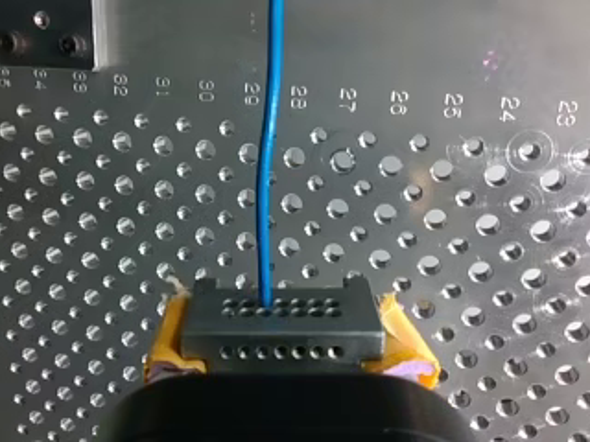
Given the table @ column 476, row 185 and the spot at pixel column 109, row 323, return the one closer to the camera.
The table @ column 476, row 185
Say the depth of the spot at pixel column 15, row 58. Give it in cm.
Approx. 24.4 centimetres
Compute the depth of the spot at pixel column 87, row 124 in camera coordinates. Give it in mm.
Approx. 251 millimetres
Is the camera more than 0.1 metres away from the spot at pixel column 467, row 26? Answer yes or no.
Yes
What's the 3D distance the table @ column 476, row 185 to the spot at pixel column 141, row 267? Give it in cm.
Approx. 15.6 centimetres
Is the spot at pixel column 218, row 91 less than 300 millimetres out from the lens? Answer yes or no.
Yes
